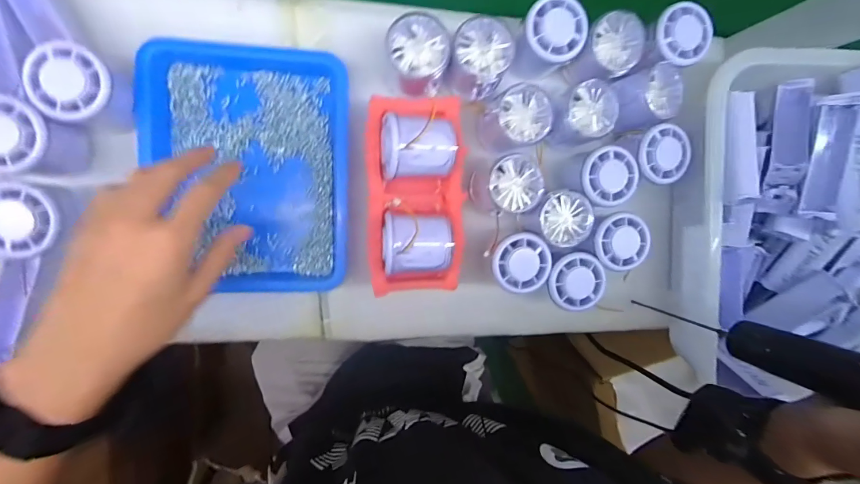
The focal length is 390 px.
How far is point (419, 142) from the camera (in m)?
0.322
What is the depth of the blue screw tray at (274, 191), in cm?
36.2
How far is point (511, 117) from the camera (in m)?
0.353
